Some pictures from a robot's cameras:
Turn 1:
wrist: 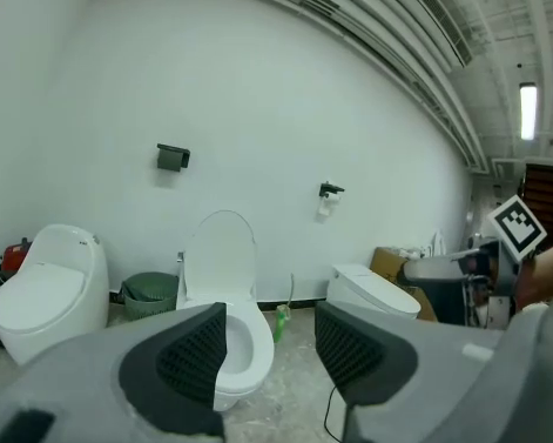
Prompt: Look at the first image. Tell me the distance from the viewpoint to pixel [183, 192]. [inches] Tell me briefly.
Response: Pixel [183, 192] has a depth from the camera of 39.7in.

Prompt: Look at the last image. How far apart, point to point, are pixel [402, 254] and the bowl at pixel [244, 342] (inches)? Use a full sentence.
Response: In the real scene, pixel [402, 254] and the bowl at pixel [244, 342] are separated by 65.2in, point to point.

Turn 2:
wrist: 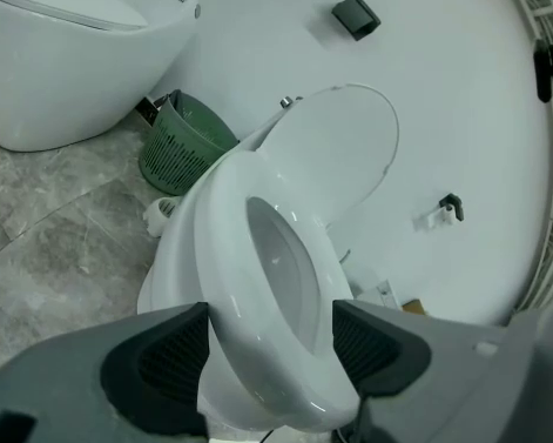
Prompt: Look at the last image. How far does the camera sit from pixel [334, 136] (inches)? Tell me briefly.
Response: The image puts pixel [334, 136] at a depth of 17.7in.

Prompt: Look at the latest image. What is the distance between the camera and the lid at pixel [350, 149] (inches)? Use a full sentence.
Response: Judging by eye, the lid at pixel [350, 149] is 18.5in from the camera.

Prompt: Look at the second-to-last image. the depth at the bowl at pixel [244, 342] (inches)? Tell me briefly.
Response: The bowl at pixel [244, 342] is at a depth of 26.2in.

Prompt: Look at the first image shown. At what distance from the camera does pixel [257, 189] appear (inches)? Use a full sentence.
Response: Seen from the camera, pixel [257, 189] lies at a depth of 46.6in.

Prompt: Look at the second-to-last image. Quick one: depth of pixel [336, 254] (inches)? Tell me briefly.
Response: The z-distance from the camera to pixel [336, 254] is 61.7in.

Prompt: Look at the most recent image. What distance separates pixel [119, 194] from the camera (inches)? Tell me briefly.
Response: The camera sees pixel [119, 194] at a depth of 19.0in.

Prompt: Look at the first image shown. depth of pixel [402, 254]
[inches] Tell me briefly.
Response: Looking through the camera, pixel [402, 254] is about 61.1in away.

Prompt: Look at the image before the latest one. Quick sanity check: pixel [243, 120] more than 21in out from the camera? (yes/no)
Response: yes

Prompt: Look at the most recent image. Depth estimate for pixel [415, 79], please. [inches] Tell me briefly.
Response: The image puts pixel [415, 79] at a depth of 22.0in.

